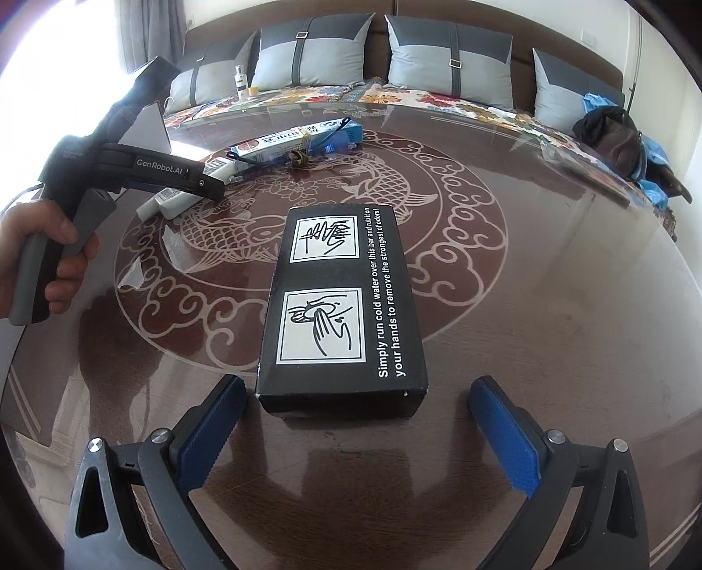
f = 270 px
The actual distance between the white tube @ (176, 199) and the black box @ (342, 307) is close to 19.8 cm.
The white tube @ (176, 199) lies at roughly 18.6 cm from the camera.
The nearer to the camera, of the blue-and-white carton @ (298, 137) and pixel (173, 299), is pixel (173, 299).
Depth comparison of pixel (155, 170) and the black box @ (342, 307): the farther is pixel (155, 170).
Of pixel (227, 462) and pixel (258, 103), the one with the larger depth is pixel (258, 103).
The Euclidean distance from the blue-and-white carton @ (298, 137) to pixel (173, 299) measures 19.1 cm.
Between pixel (230, 507) and pixel (244, 493), the distance is 1.0 cm.
